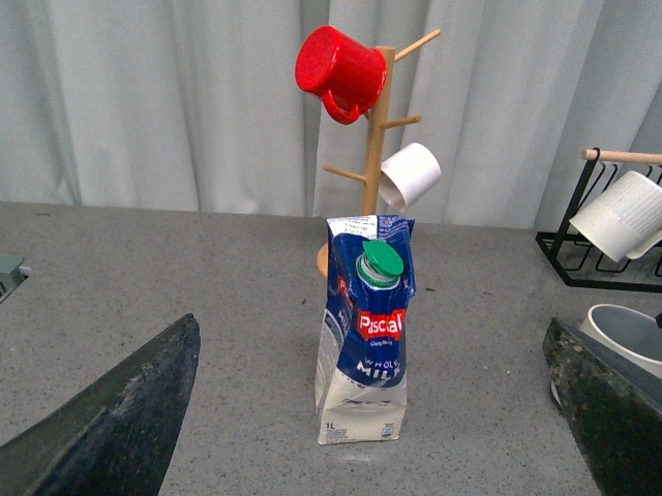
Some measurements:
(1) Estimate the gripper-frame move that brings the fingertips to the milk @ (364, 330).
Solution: The hand-frame displacement from the fingertips to the milk @ (364, 330) is 1.2 centimetres to the right, 11.3 centimetres down and 13.2 centimetres forward.
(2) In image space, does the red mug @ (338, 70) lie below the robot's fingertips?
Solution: No.
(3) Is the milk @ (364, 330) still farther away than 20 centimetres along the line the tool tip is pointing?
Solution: no
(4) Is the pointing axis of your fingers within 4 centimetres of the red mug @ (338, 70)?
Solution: yes
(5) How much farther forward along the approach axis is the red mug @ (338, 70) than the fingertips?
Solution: Along where the gripper points, the separation between its tips and the red mug @ (338, 70) is 35.3 centimetres.
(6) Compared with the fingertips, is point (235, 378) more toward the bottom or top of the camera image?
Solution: Point (235, 378) is nearer the bottom of the camera image than the fingertips.
